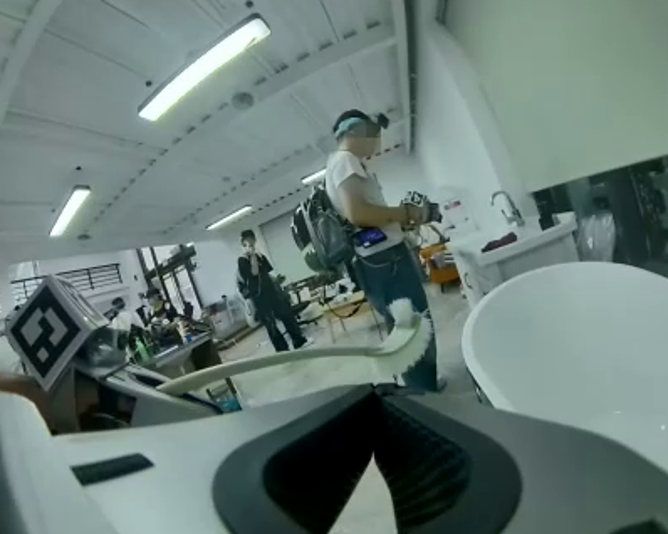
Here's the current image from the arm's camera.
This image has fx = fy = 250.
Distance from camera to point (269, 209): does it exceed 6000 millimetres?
no
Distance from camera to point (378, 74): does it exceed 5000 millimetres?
no
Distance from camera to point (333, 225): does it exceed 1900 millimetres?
no
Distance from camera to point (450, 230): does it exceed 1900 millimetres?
yes
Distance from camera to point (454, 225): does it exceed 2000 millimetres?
yes
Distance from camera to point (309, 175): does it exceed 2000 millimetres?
yes
